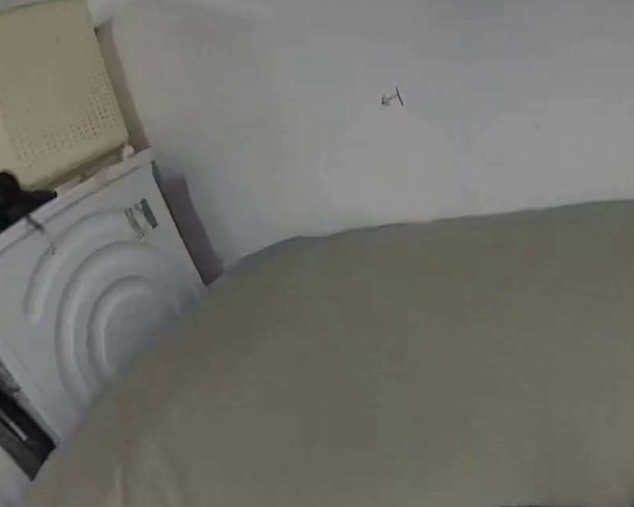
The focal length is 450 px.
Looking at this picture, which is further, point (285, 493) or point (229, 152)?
point (229, 152)

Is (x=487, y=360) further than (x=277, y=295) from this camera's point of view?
No

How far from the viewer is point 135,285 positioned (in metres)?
1.006

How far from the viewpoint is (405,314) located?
0.580 m

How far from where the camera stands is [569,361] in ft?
1.214

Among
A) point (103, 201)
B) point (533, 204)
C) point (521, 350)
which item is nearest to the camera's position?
point (521, 350)

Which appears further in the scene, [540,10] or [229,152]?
[229,152]

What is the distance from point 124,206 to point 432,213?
0.700m

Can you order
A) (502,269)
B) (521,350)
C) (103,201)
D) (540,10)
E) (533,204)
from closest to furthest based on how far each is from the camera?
(521,350) < (502,269) < (540,10) < (533,204) < (103,201)

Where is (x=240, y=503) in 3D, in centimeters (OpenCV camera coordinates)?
(-8.7, 22.5, 38.2)

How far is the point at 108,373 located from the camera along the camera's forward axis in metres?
0.893

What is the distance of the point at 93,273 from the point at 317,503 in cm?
76.5

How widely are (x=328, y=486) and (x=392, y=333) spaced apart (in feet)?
0.768

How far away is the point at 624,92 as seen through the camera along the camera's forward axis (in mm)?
672

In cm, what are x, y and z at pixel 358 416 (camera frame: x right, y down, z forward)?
(3.7, 16.1, 42.7)

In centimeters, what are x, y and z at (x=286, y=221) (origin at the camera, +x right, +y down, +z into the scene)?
(-7.9, -8.2, 114.9)

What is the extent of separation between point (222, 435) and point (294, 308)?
28.2 cm

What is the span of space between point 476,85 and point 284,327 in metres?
0.570

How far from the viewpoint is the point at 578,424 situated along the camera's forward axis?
0.973 ft

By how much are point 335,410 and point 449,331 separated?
16.4cm

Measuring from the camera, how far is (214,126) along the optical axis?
3.702 ft

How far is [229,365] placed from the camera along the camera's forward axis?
25.47 inches

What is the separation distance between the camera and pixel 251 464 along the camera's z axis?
1.400 ft
